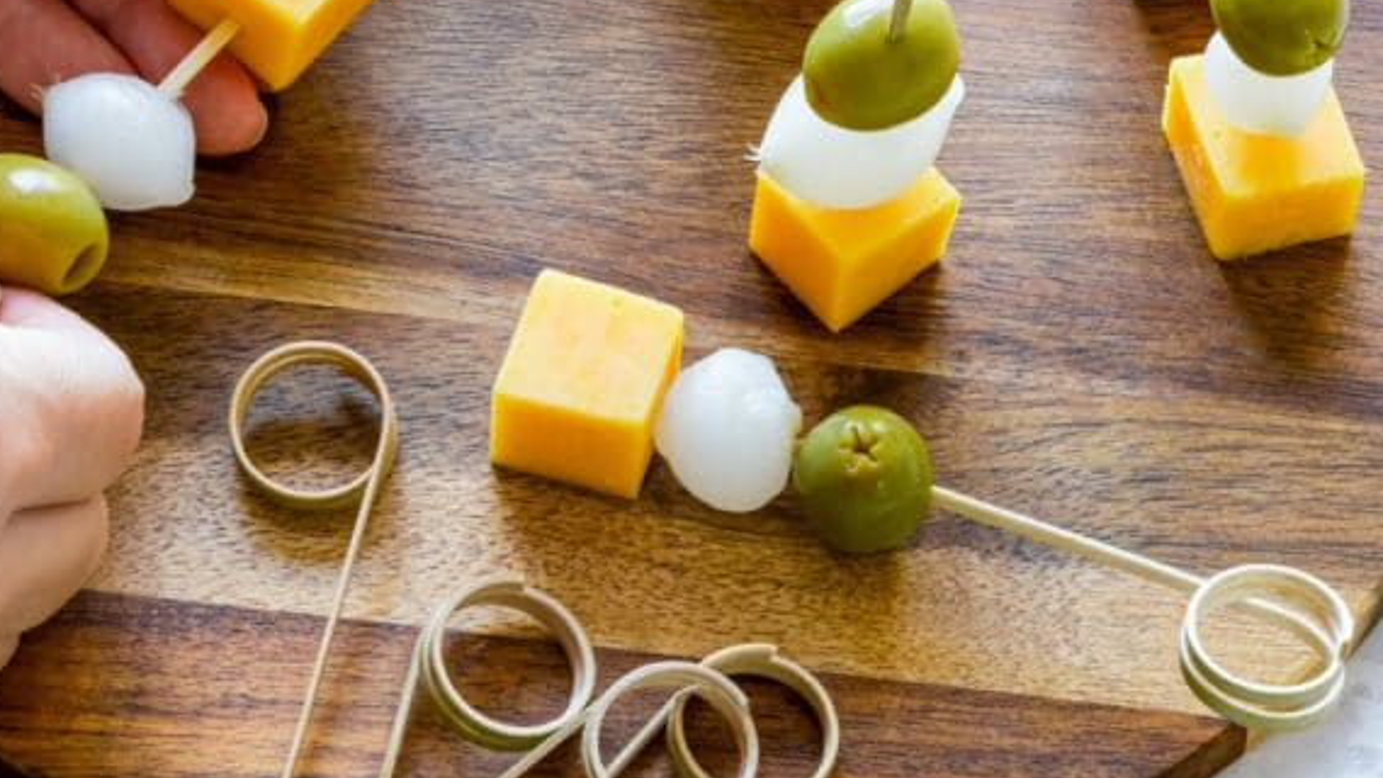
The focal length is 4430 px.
What's the depth to the appetizer skewer at <876, 54> in inches?
~23.4 inches.
Give me the depth of the pearl onion at <851, 151>. Use inches.
~23.9 inches.
Tell me how far into the scene the loose skewer at <300, 497> sits, measured from the camera. Use inches.
~23.7 inches.
Estimate depth: the green olive at <881, 59>. Use inches.
~23.4 inches.
So how far is the loose skewer at <300, 497> from the green olive at <881, 59> in inches?
~3.9 inches.
Let me check the distance from the pearl onion at <851, 151> to the appetizer skewer at <876, 54>. Use inches.
~0.8 inches.
Let me know the depth of the spot at <1073, 655>. Use inches.
~23.5 inches.
what is distance of the spot at <779, 465> to the camera
Use inches.
~23.8 inches.
